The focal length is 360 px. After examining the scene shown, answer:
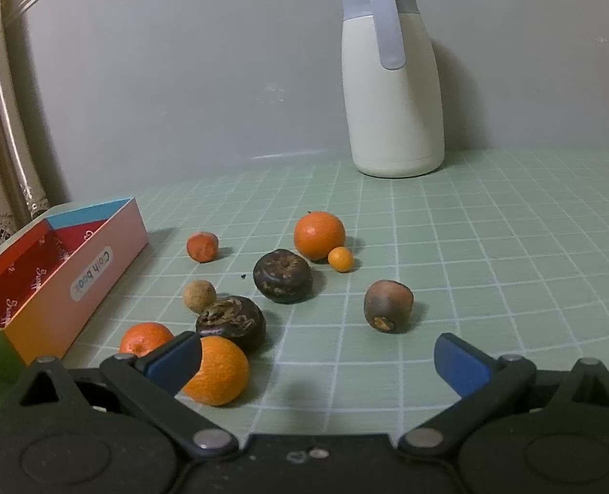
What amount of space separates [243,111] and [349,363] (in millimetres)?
507

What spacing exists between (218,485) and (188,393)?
151 millimetres

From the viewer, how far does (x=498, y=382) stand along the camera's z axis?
0.071 metres

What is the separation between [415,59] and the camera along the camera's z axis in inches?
14.65

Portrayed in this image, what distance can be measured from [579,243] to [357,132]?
30.5 centimetres

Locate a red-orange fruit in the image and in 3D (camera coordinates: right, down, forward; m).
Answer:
[203,247], at (-0.096, 0.000, 0.332)

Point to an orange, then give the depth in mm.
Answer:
(217, 372), 176 mm

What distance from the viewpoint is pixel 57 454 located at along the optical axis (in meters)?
0.044

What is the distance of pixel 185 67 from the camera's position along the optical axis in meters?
0.563

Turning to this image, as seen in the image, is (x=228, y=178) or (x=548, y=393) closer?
(x=548, y=393)

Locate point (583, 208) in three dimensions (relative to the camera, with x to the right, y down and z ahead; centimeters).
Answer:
(30.0, -4.3, 30.1)

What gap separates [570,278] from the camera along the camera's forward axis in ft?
0.713

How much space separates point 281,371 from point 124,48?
68.0 cm

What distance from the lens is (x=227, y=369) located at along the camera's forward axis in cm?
17.8

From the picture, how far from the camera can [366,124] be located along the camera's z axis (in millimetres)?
430

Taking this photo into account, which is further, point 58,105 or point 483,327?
point 58,105

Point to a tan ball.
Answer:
(199, 295)

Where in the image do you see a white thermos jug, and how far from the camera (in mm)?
(391, 83), 385 mm

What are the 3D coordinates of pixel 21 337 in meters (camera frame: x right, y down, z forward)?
(-0.211, 0.066, 0.198)

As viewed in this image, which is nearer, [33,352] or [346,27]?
[33,352]

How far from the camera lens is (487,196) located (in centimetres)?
36.3
